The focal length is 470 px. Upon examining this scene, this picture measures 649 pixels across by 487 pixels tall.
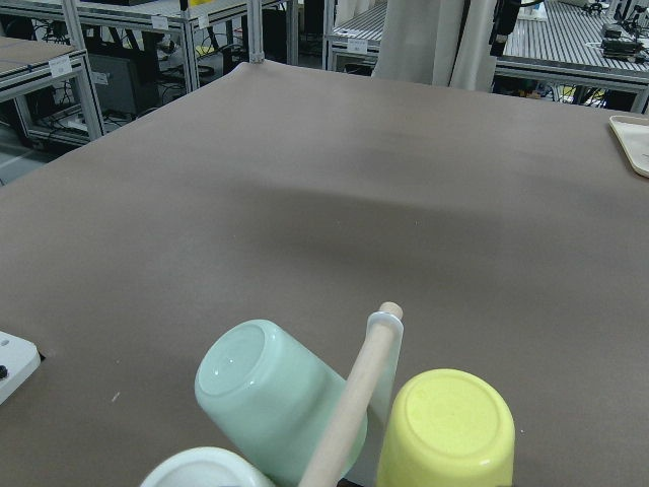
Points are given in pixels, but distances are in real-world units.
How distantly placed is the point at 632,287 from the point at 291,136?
616 mm

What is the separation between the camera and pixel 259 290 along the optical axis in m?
0.537

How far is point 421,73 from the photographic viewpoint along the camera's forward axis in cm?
177.5

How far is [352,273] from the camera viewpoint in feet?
1.864

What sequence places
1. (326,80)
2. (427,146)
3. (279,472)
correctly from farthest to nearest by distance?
(326,80) > (427,146) > (279,472)

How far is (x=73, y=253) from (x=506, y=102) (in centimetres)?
99.1

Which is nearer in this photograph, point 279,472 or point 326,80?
point 279,472

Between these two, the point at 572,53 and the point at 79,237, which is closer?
the point at 79,237

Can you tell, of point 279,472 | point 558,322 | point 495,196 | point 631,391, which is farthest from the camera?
point 495,196

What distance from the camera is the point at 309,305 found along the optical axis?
51.9 cm

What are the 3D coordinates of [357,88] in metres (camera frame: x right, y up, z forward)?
(0.080, 0.385, 1.179)

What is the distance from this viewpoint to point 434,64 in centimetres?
168.9

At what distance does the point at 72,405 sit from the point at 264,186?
425 mm

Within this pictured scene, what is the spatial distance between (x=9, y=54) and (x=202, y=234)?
1.288 meters

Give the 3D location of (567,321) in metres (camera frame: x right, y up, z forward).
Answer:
(0.265, -0.087, 0.514)

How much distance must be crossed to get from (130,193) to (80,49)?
109.5 centimetres

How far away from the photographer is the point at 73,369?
43.6 centimetres

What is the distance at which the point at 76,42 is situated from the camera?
58.91 inches

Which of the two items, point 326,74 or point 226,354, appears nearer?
point 226,354

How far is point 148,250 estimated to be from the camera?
1.948 ft

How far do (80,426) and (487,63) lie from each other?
1.654 meters

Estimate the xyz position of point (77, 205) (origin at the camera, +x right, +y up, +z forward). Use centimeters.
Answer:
(-35.7, 5.3, 67.5)

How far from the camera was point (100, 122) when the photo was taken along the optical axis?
5.465ft
